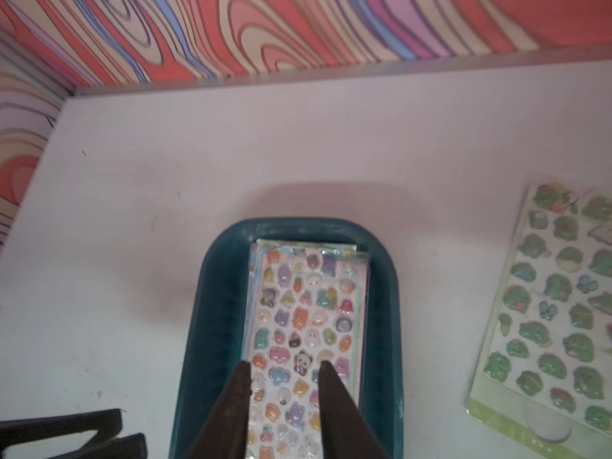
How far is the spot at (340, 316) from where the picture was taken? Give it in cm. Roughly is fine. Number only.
22

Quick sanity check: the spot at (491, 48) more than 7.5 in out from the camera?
yes

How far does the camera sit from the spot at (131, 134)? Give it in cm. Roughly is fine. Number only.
39

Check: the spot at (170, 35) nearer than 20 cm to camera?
no

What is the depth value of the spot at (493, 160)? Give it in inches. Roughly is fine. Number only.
10

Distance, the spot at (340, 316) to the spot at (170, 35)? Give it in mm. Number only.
423

